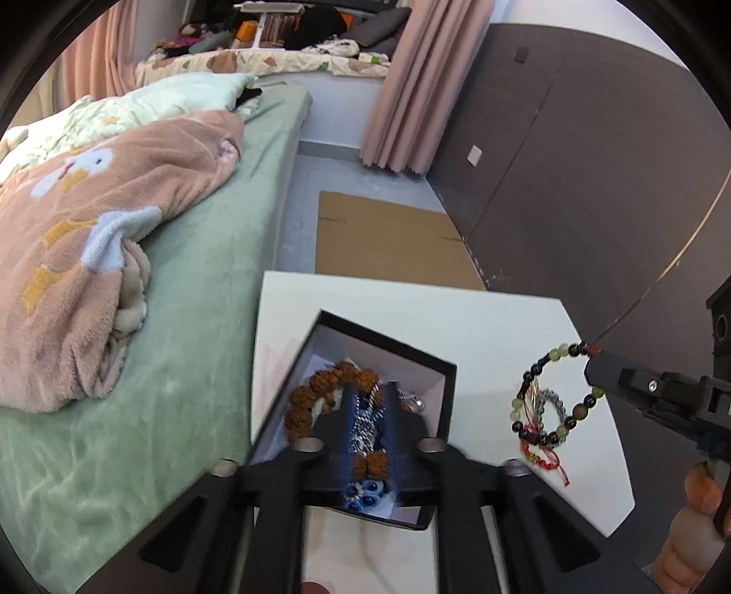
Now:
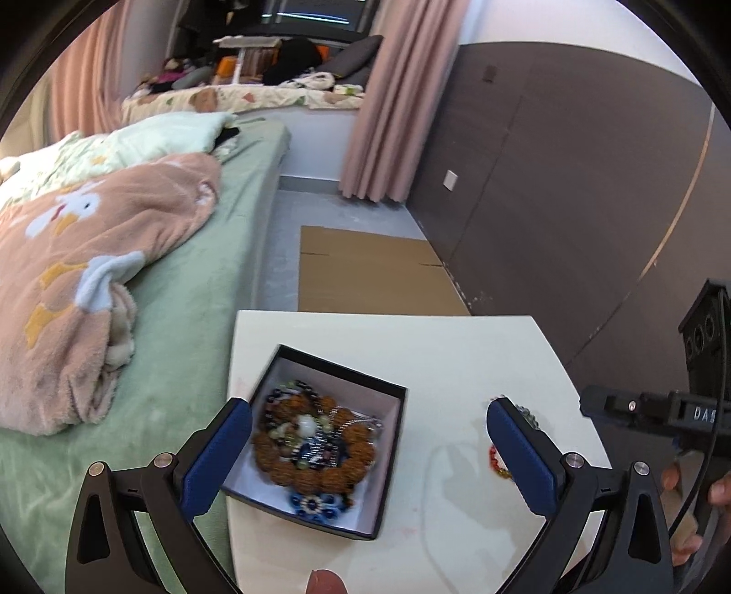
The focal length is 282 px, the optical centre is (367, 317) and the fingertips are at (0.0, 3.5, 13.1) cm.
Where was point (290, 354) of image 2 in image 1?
[332, 321]
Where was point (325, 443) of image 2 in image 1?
[364, 423]
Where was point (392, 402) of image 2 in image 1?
[436, 379]
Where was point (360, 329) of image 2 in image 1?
[396, 298]
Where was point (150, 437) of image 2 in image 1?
[163, 412]
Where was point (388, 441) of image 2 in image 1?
[434, 422]
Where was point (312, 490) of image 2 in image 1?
[359, 477]
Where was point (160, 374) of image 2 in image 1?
[176, 340]
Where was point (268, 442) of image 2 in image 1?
[305, 419]
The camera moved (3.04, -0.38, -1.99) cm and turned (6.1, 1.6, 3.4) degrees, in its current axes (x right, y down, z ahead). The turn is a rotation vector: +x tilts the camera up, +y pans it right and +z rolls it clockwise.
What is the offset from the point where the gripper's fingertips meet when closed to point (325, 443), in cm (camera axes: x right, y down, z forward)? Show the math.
In image 1: (364, 423)
Lens distortion: too large to triangulate
Depth ≈ 20.0 cm
Right of the camera ≈ -3.3 cm
Down from the camera ≈ 9.7 cm
Offset = (right, down, depth) − fingertips = (-3.3, 9.7, 20.0) − (0.0, 3.5, 13.1) = (-3.3, 6.2, 6.9) cm
Would closing now pinch that exact spot? no
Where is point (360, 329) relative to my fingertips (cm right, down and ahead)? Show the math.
In image 1: (396, 298)
Lens distortion: small
Corrected for the turn = (396, 298) rotated by (-6.1, -1.6, -3.4) degrees = (388, 327)
Shift in x = 388 − 360 = 28 px
Pixels from centre = 388 − 367 = 21 px
Depth = (focal length × move right − pixels from centre × move ahead) ÷ shift = (282 × 3.04 − 21 × (-1.99)) ÷ 28 = (857.28 − (-41.79)) ÷ 28 = 899.07 ÷ 28 = 32.1 cm
Right of the camera = (x − centre x) × depth ÷ focal length = (360 − 367) × 32.1 ÷ 282 = -0.8 cm
Down from the camera = (y − centre y) × depth ÷ focal length = (329 − 317) × 32.1 ÷ 282 = 1.4 cm
Offset = (right, down, depth) − fingertips = (-0.8, 1.4, 32.1) − (0.0, 3.5, 13.1) = (-0.8, -2.1, 19.0) cm
Would closing now pinch that exact spot? no
